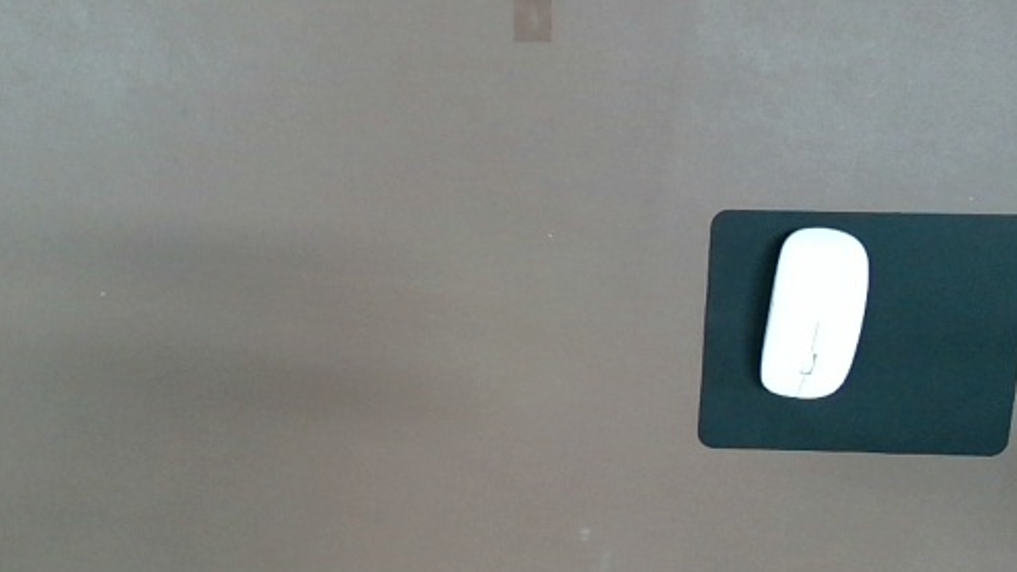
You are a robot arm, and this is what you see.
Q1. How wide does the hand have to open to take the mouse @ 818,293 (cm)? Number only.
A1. 5.7

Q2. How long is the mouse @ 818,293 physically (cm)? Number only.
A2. 11.1

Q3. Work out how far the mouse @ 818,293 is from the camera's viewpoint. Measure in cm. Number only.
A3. 50.4

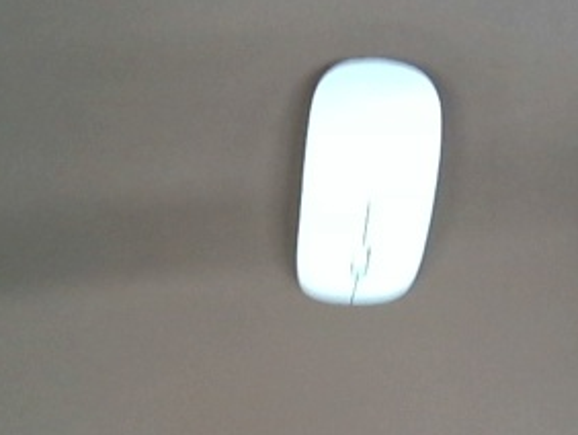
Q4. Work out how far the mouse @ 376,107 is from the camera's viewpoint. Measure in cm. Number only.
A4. 33.9

